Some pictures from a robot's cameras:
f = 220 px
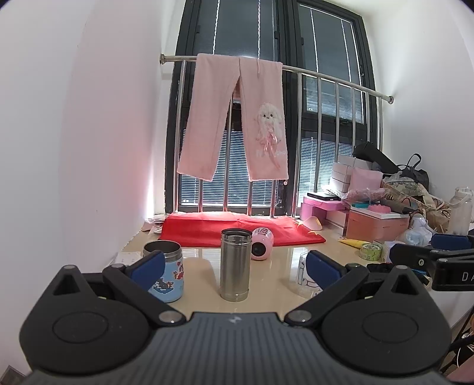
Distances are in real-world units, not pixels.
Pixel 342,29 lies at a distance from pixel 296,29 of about 481 mm.
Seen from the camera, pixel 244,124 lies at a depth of 1068 mm.
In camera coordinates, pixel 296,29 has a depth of 1174 mm.
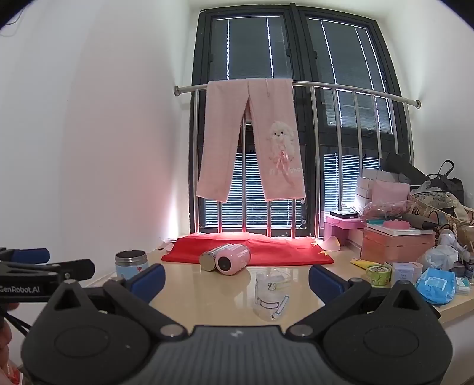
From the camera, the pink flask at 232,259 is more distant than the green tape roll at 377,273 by 144 mm.
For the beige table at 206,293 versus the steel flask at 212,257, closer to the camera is the beige table.
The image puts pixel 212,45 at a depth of 1206 mm.
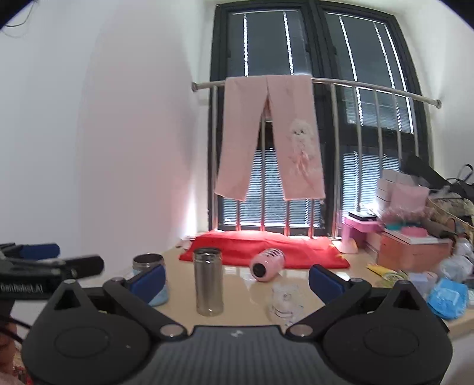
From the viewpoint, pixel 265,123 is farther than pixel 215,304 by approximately 629 mm.
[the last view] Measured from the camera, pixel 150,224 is 821 mm away.
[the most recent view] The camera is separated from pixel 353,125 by 1018 mm.
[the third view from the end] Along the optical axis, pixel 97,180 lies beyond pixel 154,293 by 96 mm.
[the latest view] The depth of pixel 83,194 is 483 mm.
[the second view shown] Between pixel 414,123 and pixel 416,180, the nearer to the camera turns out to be pixel 416,180.
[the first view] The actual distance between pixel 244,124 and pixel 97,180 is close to 773 mm.
